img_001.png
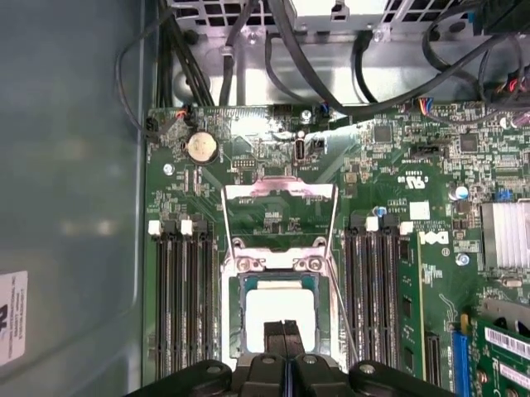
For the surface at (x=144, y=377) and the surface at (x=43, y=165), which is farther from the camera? The surface at (x=144, y=377).
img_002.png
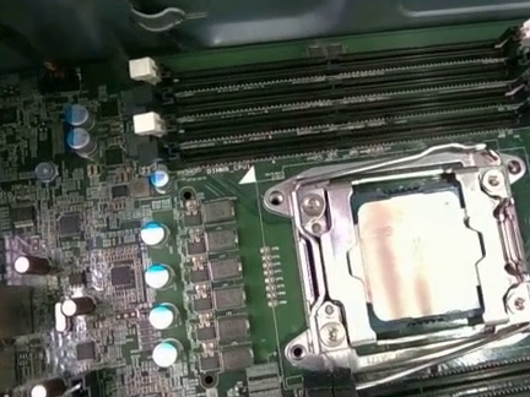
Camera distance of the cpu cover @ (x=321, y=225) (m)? 0.176 m.
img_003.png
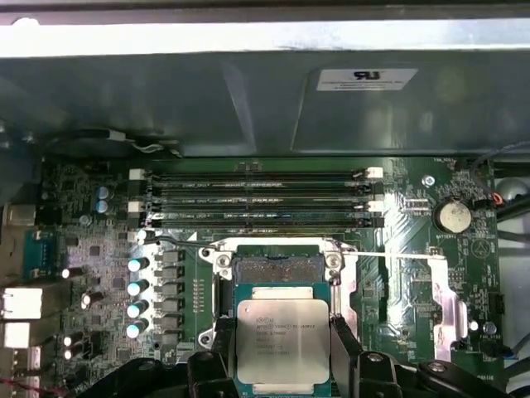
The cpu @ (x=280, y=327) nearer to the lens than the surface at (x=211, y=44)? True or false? False.
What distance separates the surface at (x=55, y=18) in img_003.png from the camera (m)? 0.072 m.
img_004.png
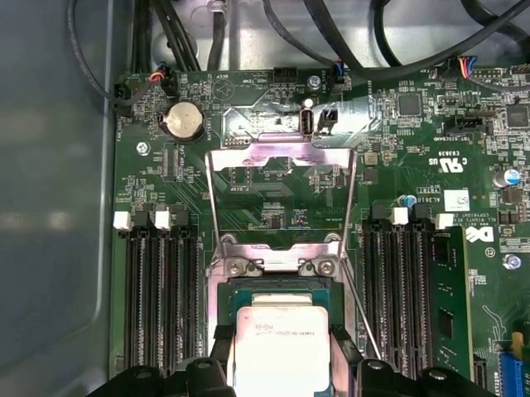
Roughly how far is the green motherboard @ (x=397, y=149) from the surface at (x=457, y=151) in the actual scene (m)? 0.032 m.
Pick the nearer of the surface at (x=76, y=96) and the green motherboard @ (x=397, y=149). The surface at (x=76, y=96).
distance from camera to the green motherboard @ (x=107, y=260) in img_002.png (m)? 0.178 m.
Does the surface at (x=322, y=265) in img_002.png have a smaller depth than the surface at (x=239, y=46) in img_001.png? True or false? True.
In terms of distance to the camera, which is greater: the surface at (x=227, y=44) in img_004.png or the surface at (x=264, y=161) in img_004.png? The surface at (x=227, y=44) in img_004.png.
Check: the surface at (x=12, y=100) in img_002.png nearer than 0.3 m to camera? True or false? True.
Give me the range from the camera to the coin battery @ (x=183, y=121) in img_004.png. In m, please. 0.175 m.
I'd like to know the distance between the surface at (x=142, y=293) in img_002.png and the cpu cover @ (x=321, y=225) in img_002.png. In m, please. 0.068 m.
